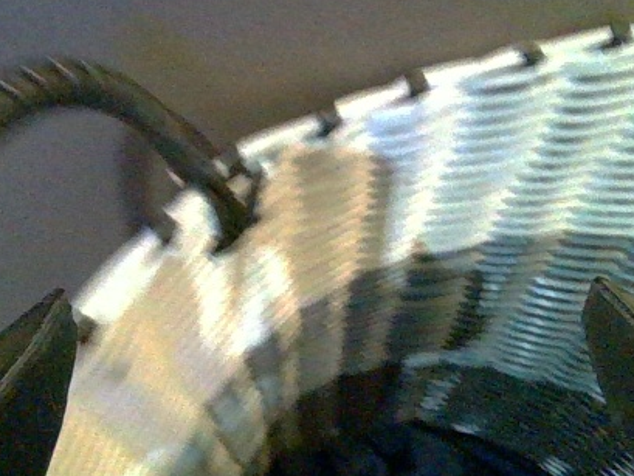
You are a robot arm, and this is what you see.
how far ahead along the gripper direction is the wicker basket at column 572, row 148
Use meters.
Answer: That'd be 0.146 meters.
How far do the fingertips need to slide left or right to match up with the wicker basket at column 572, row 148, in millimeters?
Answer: That's 119 millimeters to the right.
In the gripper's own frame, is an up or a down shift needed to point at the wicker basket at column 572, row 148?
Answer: Move the gripper down.
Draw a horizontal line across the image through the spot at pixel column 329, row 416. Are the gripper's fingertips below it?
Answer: No.
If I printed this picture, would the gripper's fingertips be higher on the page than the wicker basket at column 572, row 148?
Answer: No.
